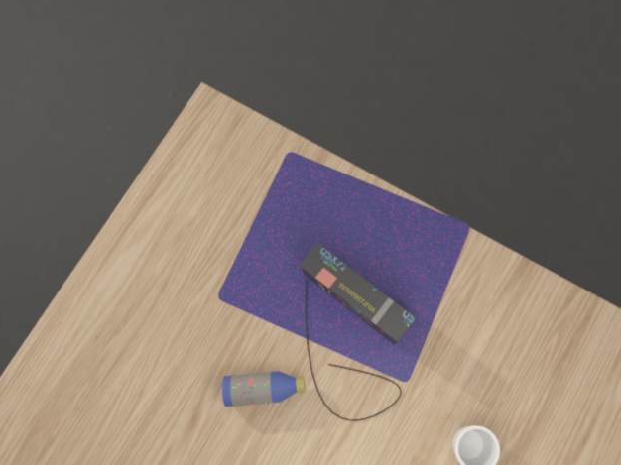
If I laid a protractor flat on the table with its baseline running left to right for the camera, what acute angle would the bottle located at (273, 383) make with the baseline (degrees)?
4
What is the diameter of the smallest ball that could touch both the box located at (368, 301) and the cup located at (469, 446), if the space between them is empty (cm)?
18.3
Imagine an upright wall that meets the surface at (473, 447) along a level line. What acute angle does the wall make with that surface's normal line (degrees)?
0
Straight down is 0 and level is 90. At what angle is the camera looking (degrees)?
14
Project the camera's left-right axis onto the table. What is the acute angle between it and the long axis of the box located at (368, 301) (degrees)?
39
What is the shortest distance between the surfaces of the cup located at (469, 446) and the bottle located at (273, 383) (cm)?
27.4
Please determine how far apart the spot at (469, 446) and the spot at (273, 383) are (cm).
37.0
